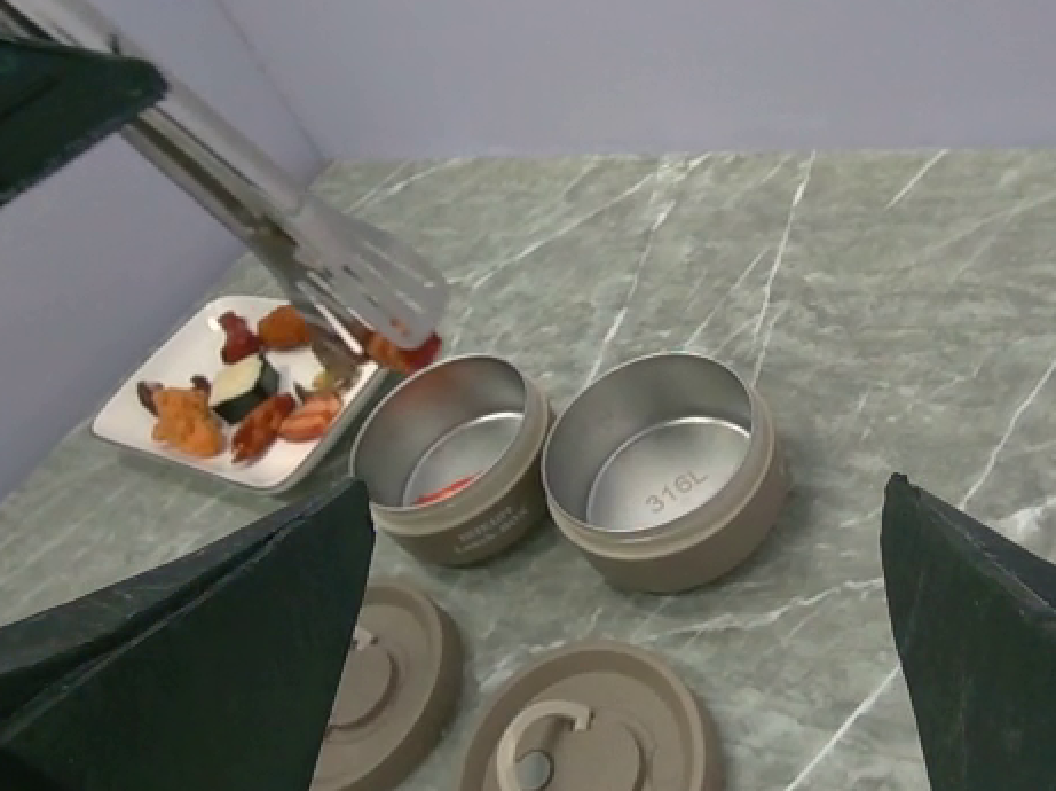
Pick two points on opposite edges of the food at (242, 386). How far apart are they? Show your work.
Real size ≈ 5.0 cm
Edge pixels: (212, 410), (270, 365)
Size in the image = √((270 − 212)² + (410 − 365)²) = 73 px
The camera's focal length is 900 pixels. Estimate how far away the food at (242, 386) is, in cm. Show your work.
Distance = focal length × real size / size in the image = 900 × 5.0 / 73 = 61.6 cm
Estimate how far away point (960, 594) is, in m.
0.109
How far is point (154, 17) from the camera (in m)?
0.798
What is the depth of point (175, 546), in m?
0.593
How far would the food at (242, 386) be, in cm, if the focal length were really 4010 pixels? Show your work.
Distance = focal length × real size / size in the image = 4010 × 5.0 / 73 = 274.7 cm
